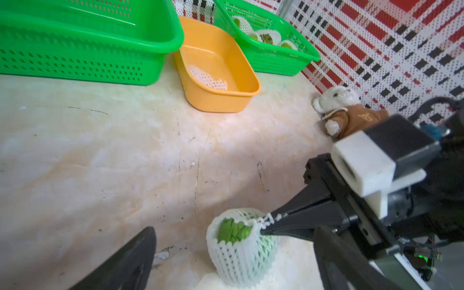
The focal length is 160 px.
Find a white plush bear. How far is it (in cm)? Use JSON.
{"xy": [348, 118], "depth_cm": 47.3}
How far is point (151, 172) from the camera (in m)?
0.229
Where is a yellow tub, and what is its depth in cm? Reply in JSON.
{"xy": [210, 50], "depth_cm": 45.9}
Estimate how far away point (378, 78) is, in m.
0.560
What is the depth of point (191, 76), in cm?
27.5
